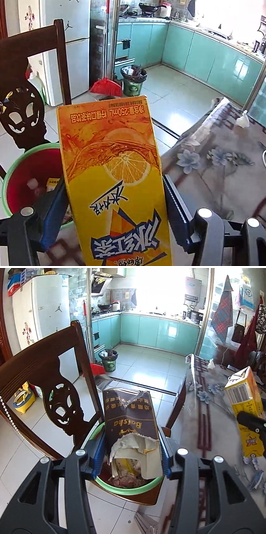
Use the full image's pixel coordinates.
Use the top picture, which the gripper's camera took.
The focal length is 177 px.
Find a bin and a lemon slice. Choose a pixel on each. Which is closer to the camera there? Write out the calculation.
Bin: at (14, 173), depth ~ 40.2 cm
Lemon slice: at (127, 169), depth ~ 9.9 cm
Comparison: 9.9 < 40.2
Closer to the camera: lemon slice
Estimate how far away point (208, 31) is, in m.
2.024
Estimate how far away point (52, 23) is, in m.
1.121
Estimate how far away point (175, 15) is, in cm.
243.7
